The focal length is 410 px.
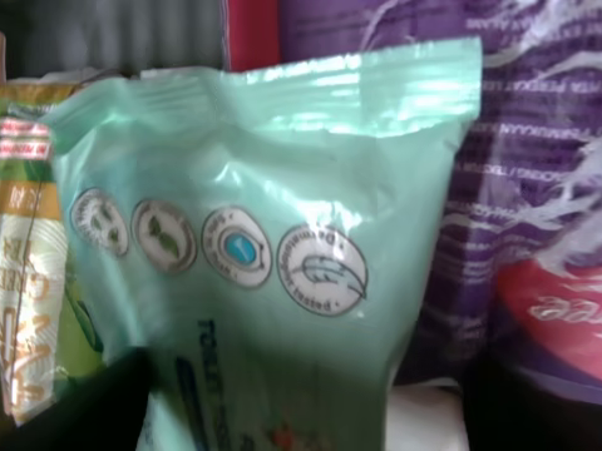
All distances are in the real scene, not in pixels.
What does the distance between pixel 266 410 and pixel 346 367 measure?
0.81 inches

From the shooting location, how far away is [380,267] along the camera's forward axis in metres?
0.065

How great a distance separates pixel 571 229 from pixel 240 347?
63 mm

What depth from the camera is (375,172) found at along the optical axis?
64 mm

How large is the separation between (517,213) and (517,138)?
0.013 meters

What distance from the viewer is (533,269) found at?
0.077 metres

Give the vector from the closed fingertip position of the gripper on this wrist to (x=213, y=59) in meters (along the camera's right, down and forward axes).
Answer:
(-0.028, -0.090, 0.041)

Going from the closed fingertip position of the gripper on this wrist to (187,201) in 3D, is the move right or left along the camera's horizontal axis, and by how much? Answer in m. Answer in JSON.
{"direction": "left", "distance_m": 0.019}

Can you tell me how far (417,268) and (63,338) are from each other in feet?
0.270

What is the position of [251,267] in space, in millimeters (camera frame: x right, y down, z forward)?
(-9, 7, 71)

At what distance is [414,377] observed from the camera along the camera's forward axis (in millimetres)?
86

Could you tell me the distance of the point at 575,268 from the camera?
74mm

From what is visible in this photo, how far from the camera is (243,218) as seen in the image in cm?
7.0

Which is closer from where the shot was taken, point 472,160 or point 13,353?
point 472,160

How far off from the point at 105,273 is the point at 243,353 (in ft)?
0.115

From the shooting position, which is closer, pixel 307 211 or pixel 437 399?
pixel 307 211

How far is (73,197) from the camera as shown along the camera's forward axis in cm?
8.9

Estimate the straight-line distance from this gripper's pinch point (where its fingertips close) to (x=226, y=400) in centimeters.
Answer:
1.9

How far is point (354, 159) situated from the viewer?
65 millimetres

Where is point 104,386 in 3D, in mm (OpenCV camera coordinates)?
(-36, 30, 74)

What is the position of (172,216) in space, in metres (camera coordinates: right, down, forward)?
(-0.024, -0.002, 0.077)

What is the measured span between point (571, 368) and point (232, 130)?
3.09 inches

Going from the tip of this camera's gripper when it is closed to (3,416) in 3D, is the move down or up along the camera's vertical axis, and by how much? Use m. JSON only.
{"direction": "down", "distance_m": 0.030}

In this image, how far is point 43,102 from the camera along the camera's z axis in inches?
4.06
